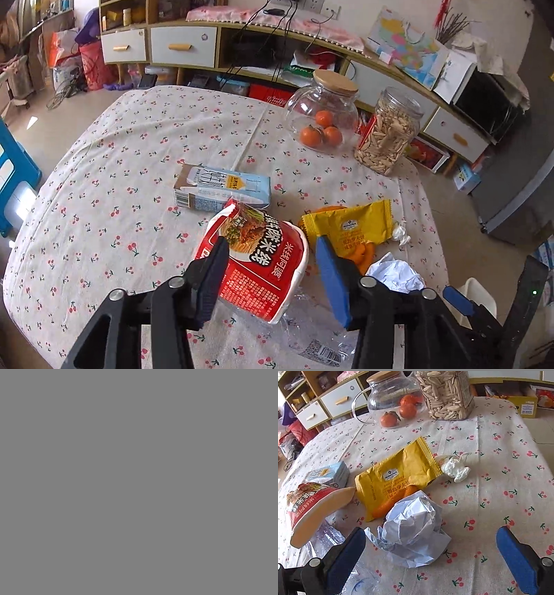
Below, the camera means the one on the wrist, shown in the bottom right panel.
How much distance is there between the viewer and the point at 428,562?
152mm

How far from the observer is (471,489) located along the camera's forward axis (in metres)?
0.200

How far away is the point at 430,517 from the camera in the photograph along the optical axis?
141 millimetres

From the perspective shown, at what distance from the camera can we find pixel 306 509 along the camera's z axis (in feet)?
0.567

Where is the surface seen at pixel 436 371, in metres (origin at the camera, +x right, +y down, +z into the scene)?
(0.030, -0.191, 0.227)

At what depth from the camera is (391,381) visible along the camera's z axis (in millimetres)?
290

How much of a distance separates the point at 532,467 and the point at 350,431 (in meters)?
0.438

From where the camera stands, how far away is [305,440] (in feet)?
4.372

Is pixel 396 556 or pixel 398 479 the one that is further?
pixel 398 479

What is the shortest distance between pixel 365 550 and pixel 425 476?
12.9 cm

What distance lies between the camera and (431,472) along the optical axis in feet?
0.685

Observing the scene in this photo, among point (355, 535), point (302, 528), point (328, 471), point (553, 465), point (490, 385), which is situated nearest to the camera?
point (355, 535)

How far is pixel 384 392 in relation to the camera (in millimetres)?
303

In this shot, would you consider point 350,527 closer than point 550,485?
No

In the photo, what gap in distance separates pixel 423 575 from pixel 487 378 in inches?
34.64

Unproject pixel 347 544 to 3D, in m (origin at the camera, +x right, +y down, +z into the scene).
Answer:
(-0.042, 0.037, 0.086)

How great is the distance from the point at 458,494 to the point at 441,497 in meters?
0.022

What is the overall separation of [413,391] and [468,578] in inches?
13.79

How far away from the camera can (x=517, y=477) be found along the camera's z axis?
189 millimetres

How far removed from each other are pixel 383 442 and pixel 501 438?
0.771 ft

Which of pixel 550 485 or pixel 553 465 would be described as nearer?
pixel 550 485

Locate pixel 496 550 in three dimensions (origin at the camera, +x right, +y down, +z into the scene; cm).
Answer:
(8.4, 7.3, 14.6)

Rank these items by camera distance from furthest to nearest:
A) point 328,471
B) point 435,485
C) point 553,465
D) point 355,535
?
point 553,465 > point 328,471 > point 435,485 > point 355,535
